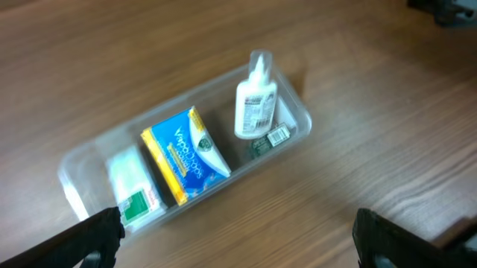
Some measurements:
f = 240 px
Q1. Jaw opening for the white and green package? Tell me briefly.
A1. My estimate is 5 cm.

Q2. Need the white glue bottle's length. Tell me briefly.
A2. Maybe 14 cm.

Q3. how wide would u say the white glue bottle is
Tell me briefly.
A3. 6 cm, roughly.

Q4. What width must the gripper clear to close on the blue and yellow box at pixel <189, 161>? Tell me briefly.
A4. Around 8 cm, I'd say.

